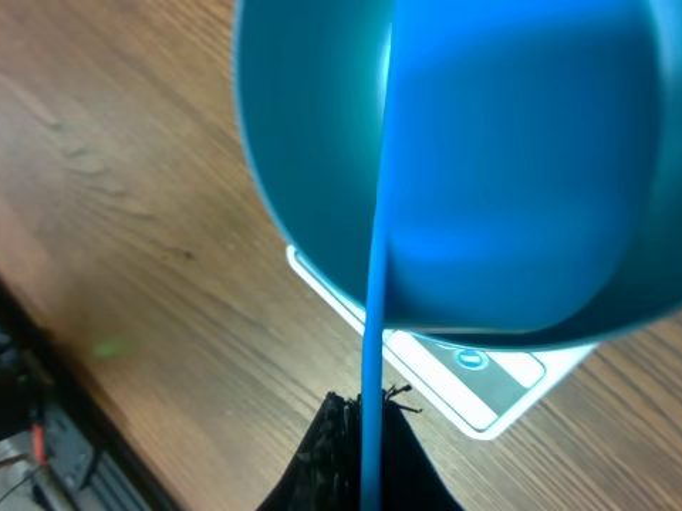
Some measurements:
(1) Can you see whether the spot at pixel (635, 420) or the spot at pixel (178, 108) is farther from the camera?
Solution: the spot at pixel (178, 108)
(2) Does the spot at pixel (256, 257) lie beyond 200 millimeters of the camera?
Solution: yes
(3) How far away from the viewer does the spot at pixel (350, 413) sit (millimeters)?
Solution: ~83 millimeters
